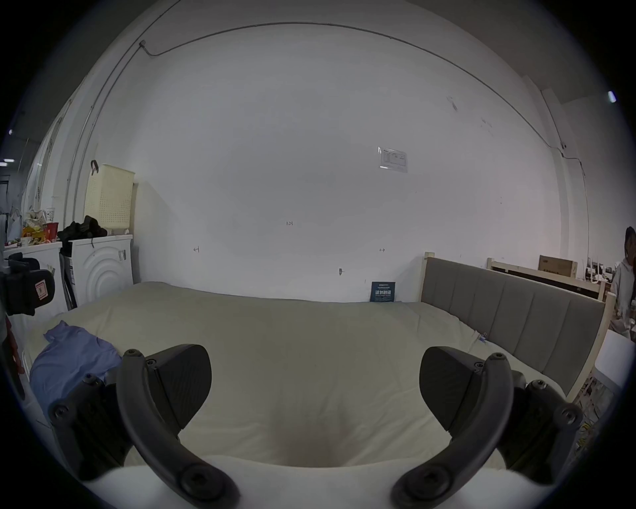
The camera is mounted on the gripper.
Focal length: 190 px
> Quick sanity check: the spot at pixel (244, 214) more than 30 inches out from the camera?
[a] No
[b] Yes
b
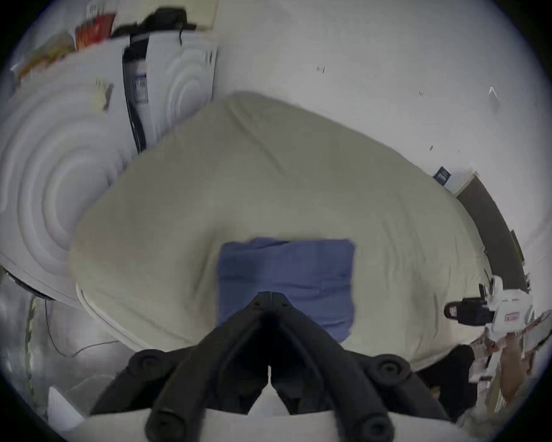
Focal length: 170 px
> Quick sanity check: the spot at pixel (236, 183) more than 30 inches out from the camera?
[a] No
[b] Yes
a
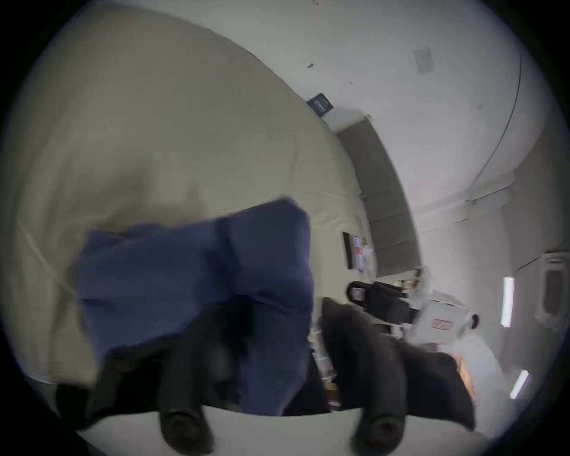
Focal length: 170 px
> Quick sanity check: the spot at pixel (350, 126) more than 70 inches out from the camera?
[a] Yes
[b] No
b
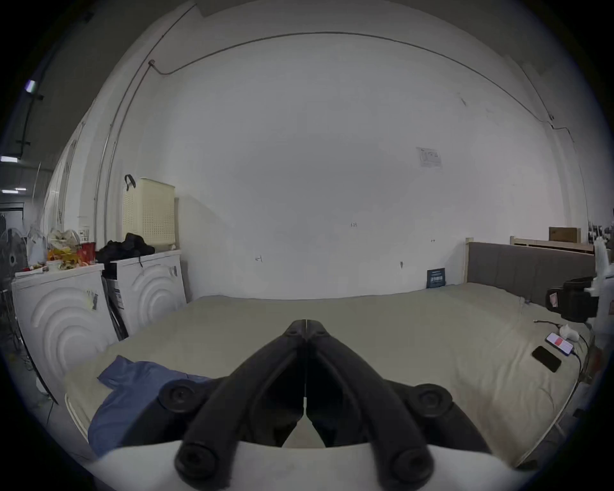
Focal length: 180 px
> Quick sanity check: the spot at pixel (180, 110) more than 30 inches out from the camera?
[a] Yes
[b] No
a
